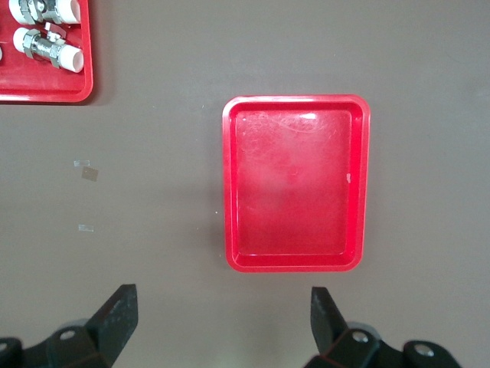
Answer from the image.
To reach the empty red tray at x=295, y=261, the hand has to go right.
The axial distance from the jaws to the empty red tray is four hundred seven millimetres.
